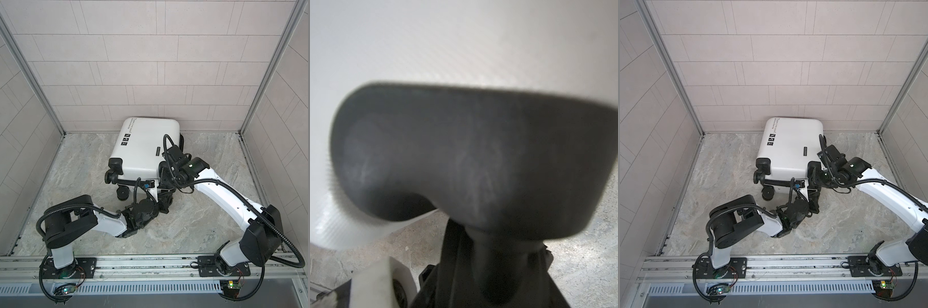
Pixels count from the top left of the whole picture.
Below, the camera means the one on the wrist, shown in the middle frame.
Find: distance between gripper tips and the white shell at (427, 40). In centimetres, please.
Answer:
9.3 cm.
